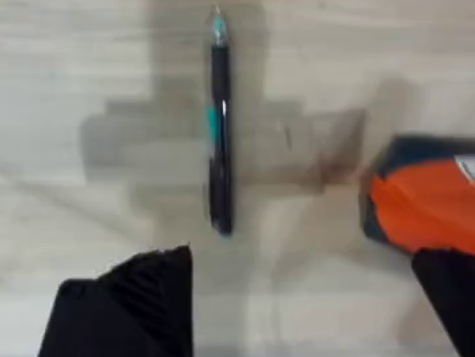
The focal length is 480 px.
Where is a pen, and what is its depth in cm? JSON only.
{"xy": [220, 199], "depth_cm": 33.8}
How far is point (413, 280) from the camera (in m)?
0.395
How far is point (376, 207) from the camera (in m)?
0.330
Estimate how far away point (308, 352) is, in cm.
41.2
